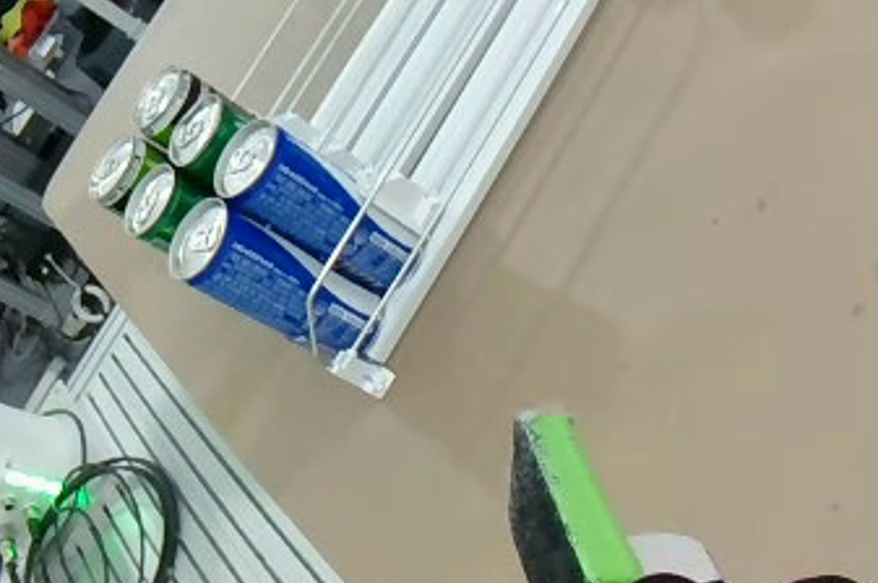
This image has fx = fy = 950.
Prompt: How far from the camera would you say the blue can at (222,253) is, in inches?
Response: 20.4 inches.

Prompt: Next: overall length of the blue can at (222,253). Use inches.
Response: 5.1 inches.

